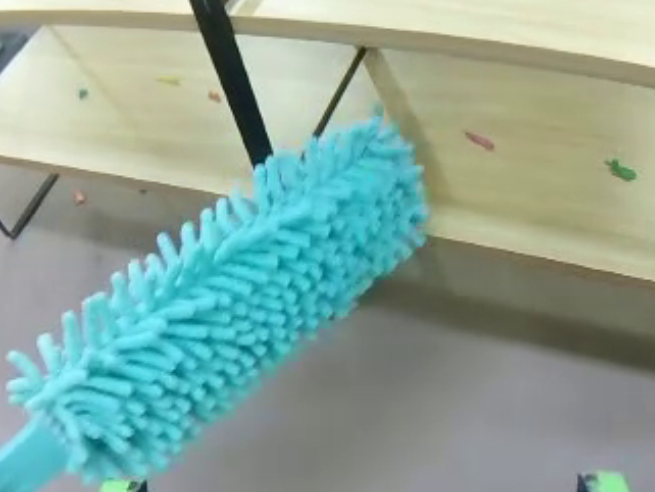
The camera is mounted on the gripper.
From where the picture was taken, the teal fluffy duster at (227, 303) is about 0.39 m away.
Looking through the camera, the surface at (47, 292) is about 0.77 m away.
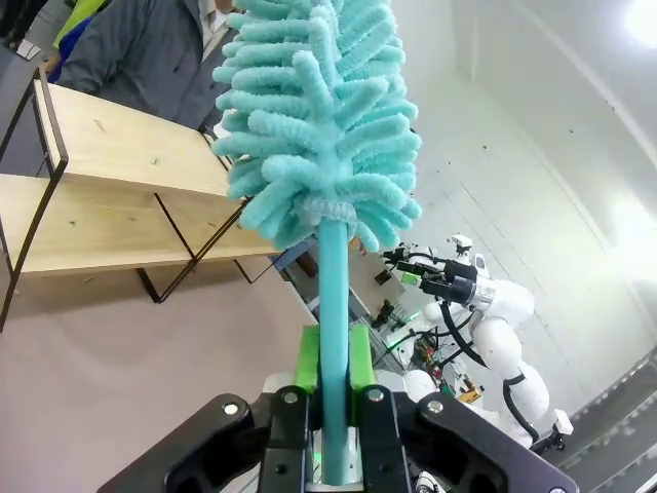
From where the picture was taken, the duster at (318, 123) is about 0.11 m away.
Looking through the camera, the surface at (235, 379) is about 0.83 m away.
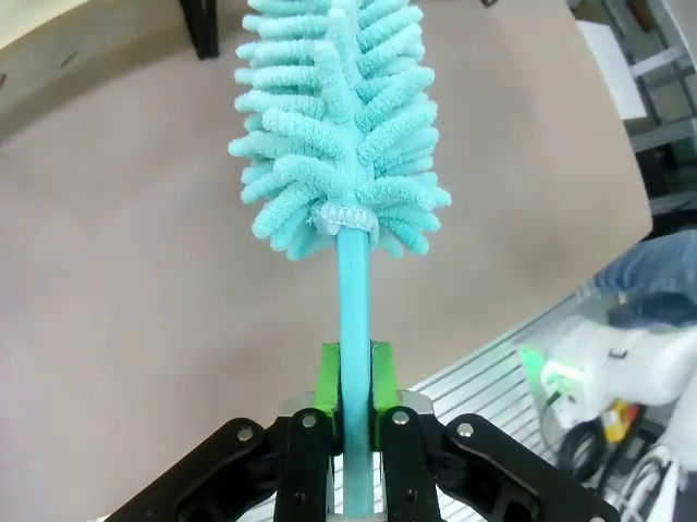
From where the picture was taken, the teal fluffy duster at (332, 119) is about 0.11 m away.
Looking through the camera, the surface at (528, 104) is about 0.48 m away.
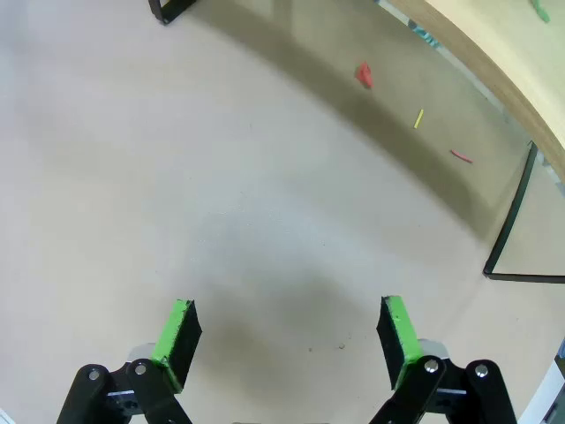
From where the picture was taken, the rack at (505, 42) is about 0.10 m away.
Looking through the camera, the surface at (50, 238) is about 0.22 m away.
